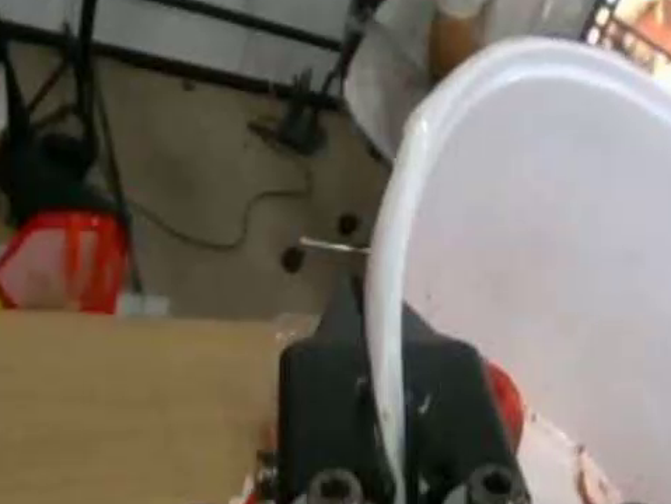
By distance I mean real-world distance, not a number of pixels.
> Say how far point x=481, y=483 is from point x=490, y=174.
11.7cm
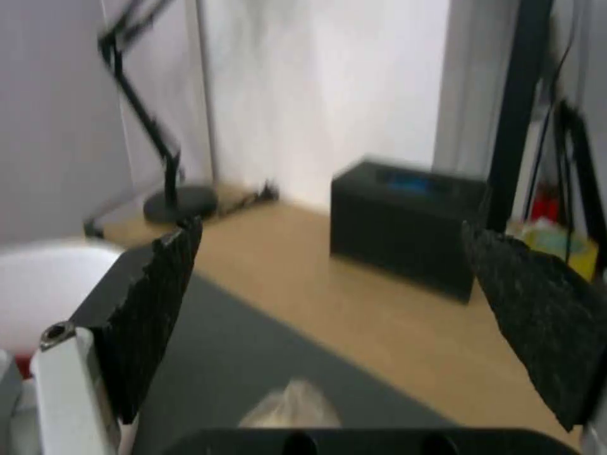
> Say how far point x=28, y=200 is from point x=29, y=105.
16.8cm
